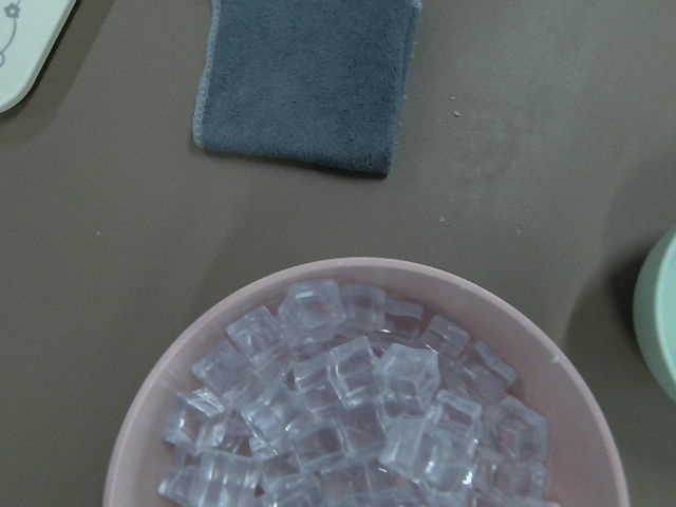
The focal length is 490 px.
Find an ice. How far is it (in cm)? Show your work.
Position in the image: (518, 432)
Endpoints: (484, 426), (549, 430)
Span in pixels = √((549 − 484)² + (430 − 426)²) = 65 px
Actual span ≈ 2.9 cm
Depth = focal length × actual span / span in pixels = 490 × 2.9 / 65 = 21.9 cm
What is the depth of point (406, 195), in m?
0.302
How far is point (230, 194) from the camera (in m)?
0.303
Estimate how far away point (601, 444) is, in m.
0.197
